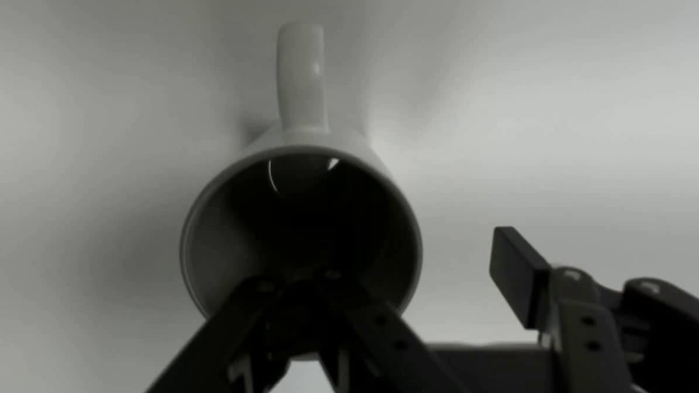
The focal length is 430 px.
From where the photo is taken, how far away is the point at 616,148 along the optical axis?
0.270 meters

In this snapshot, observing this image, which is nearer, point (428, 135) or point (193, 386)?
point (193, 386)

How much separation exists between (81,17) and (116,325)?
0.201 metres

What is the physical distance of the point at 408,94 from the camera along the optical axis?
0.822 ft

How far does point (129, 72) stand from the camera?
238mm

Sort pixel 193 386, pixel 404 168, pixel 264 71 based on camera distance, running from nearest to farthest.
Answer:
pixel 193 386
pixel 264 71
pixel 404 168

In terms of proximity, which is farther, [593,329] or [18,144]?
[18,144]

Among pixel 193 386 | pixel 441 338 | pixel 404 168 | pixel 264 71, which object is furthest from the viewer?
pixel 441 338

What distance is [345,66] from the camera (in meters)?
0.243

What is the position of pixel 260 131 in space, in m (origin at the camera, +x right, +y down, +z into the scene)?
(-0.052, -0.038, 0.254)

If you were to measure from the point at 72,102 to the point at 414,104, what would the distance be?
194 mm

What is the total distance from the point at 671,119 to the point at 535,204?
93mm

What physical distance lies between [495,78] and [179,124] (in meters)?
0.185

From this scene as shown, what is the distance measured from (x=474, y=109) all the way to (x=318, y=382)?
9.09 inches

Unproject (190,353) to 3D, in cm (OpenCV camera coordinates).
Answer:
(-3.4, 3.3, 9.1)

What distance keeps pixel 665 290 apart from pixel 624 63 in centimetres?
18.5

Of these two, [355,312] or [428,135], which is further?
[428,135]

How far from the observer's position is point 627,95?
0.257m

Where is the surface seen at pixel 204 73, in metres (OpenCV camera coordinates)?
(-0.081, -0.068, 0.240)

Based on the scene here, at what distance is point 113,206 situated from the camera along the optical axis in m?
0.267

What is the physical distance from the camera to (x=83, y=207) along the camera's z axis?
0.874 ft

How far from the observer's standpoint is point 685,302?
11.0 centimetres

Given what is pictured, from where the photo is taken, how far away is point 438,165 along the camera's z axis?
26.8 cm
